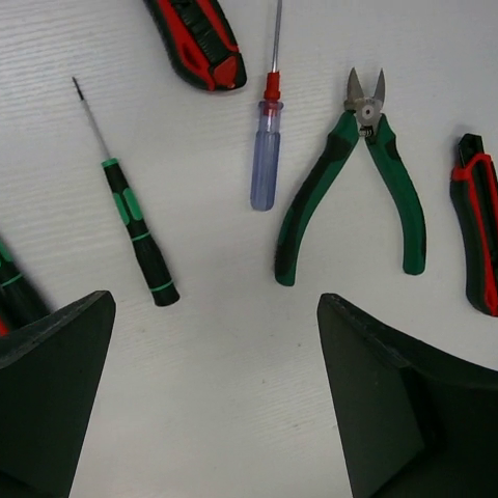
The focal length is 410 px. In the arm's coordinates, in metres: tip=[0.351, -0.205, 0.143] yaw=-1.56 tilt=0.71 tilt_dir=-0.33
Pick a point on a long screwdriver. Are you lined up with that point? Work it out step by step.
Long screwdriver: at (148, 254)
Where the gripper would land, going straight down: (169, 239)
Gap right in the picture: about -0.015 m
Gap up in the picture: about -0.007 m
Picture right, in the arm's axes = (cos(yaw), sin(yaw)) = (cos(-1.56), sin(-1.56)) = (0.011, -1.000)
Picture up, in the arm's axes = (-sin(yaw), cos(yaw)) = (1.000, 0.011)
Move = gap right * picture right + gap up * picture up = -0.015 * (0.011, -1.000) + (-0.007) * (1.000, 0.011) = (-0.007, 0.015) m
Target = tip + move = (0.351, -0.205) + (-0.007, 0.015) = (0.344, -0.190) m
Distance to move = sqrt((-0.007)^2 + 0.015^2) = 0.017 m
Lined up (within 0.02 m)? 0.017 < 0.02, so yes
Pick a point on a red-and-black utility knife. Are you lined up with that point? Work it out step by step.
Red-and-black utility knife: at (474, 187)
Where the gripper would land, going straight down: (169, 239)
Gap right in the picture: about 0.219 m
Gap up in the picture: about 0.033 m
Picture right, in the arm's axes = (cos(yaw), sin(yaw)) = (cos(-1.56), sin(-1.56)) = (0.011, -1.000)
Picture up, in the arm's axes = (-sin(yaw), cos(yaw)) = (1.000, 0.011)
Move = gap right * picture right + gap up * picture up = 0.219 * (0.011, -1.000) + 0.033 * (1.000, 0.011) = (0.035, -0.219) m
Target = tip + move = (0.351, -0.205) + (0.035, -0.219) = (0.386, -0.424) m
Distance to move = sqrt(0.035^2 + (-0.219)^2) = 0.222 m
Lined up (within 0.02 m)? 0.222 >= 0.02, so no
